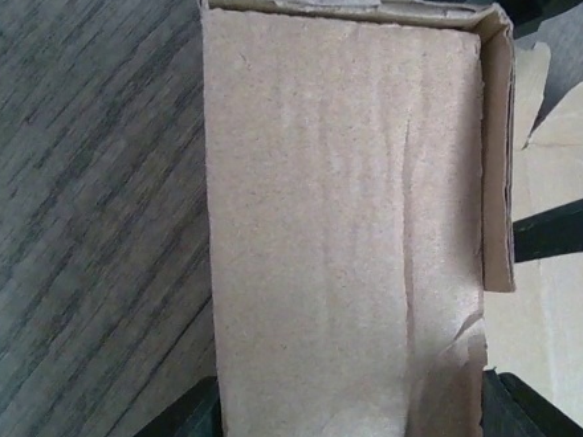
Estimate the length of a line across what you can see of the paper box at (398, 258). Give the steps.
Physical span ≈ 5.1 cm
Opposite edges: (211, 258), (510, 258)
Span in pixels = 510 − 211 = 299 px
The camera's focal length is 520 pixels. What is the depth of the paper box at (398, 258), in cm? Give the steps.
Distance from the camera = focal length × physical span ÷ span in pixels = 520 × 5.1 ÷ 299 = 8.9 cm
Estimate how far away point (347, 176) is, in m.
0.087
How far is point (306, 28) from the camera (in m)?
0.086
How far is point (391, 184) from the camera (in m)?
0.089
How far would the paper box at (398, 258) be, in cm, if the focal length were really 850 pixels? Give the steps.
Distance from the camera = focal length × physical span ÷ span in pixels = 850 × 5.1 ÷ 299 = 14.5 cm
